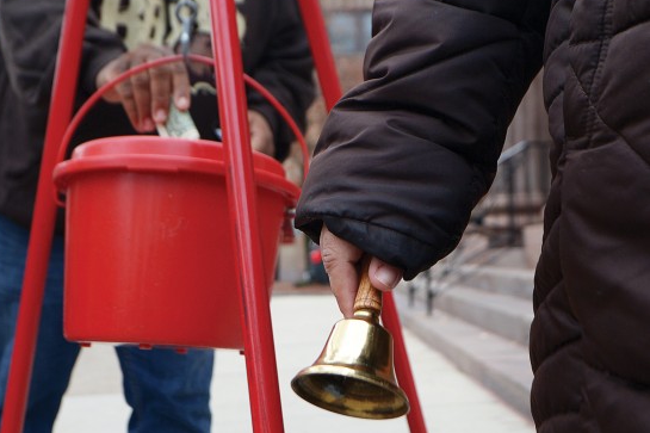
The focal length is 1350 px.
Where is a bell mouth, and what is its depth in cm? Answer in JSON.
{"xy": [350, 391], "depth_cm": 106.2}
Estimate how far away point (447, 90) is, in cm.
104.7
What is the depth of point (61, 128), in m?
1.43
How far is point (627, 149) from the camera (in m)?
0.92
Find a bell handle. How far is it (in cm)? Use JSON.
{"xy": [367, 295], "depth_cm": 103.1}
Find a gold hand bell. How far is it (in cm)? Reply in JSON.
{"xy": [356, 364], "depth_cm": 99.1}
